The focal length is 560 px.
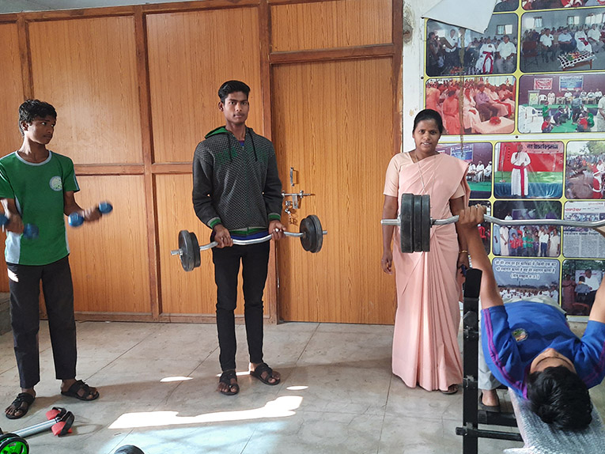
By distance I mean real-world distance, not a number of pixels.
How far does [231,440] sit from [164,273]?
2.15 m

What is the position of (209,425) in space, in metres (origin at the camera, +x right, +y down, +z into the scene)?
(-0.46, 0.99, 2.81)

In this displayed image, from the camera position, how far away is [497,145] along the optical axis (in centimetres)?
377

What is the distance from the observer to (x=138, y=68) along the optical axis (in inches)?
170

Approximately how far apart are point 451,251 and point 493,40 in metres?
1.53

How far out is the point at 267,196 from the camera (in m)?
3.25

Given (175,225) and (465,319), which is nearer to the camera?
(465,319)

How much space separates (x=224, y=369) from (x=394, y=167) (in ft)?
4.94

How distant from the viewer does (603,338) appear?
190cm

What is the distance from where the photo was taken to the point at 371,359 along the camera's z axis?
11.9 ft

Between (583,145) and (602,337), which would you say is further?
(583,145)

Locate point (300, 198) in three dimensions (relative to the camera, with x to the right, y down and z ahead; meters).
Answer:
(-0.01, -0.22, 4.24)

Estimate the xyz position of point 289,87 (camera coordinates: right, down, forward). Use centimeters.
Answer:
(-9, -104, 419)

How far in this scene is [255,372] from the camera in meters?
3.35

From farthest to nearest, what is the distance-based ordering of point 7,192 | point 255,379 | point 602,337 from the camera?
point 255,379
point 7,192
point 602,337

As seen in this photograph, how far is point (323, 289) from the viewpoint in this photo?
14.3 ft

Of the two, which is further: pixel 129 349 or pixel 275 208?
pixel 129 349

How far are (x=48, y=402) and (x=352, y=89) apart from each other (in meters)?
2.82

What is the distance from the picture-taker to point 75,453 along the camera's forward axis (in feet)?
8.40

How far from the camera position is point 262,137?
3.24 meters

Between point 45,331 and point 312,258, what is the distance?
219 centimetres

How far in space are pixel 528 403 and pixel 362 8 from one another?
9.67 ft

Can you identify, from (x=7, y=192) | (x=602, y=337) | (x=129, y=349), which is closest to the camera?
(x=602, y=337)
